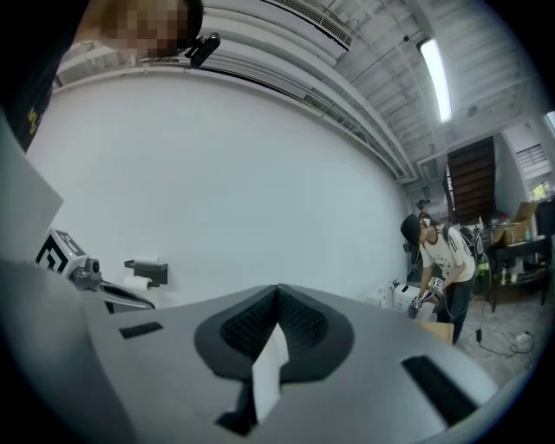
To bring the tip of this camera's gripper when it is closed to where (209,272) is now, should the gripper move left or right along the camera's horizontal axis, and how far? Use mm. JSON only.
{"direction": "left", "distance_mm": 310}

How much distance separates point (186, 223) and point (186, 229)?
29 millimetres

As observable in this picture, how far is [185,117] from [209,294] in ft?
3.391

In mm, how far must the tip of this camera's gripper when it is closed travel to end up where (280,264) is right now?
642

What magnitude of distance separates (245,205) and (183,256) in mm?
399

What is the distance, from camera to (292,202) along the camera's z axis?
2.720 ft

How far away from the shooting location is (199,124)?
0.631 metres

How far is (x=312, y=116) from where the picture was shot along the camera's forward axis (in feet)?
3.837

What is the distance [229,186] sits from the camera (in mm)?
665

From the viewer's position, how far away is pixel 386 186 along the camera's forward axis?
1.762m

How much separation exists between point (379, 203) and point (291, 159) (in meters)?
1.410

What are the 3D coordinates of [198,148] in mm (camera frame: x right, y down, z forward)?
(-442, -401, 612)

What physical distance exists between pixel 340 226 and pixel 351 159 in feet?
3.006

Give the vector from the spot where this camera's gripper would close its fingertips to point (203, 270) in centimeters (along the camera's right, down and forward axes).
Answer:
(-33.6, 18.3, 43.1)

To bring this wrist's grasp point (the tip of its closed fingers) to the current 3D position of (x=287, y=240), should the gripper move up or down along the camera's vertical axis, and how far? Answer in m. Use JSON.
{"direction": "down", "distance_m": 0.068}

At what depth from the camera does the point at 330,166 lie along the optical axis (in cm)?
110.1

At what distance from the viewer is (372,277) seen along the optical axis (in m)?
1.145

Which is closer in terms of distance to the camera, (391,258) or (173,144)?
(173,144)

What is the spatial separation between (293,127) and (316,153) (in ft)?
0.984

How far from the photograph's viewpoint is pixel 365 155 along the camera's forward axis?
158.6 cm

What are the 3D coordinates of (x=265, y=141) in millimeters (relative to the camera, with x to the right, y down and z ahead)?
(-78, -546, 825)

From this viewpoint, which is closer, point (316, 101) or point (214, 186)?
point (214, 186)

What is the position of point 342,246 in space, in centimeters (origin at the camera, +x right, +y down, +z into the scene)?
(53.3, 21.5, 98.0)

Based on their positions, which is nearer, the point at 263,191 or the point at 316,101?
the point at 263,191

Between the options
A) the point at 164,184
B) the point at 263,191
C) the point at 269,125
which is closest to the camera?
the point at 164,184

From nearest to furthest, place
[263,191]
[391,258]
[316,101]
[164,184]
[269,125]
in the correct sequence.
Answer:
[164,184], [263,191], [269,125], [316,101], [391,258]

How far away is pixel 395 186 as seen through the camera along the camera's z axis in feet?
6.953
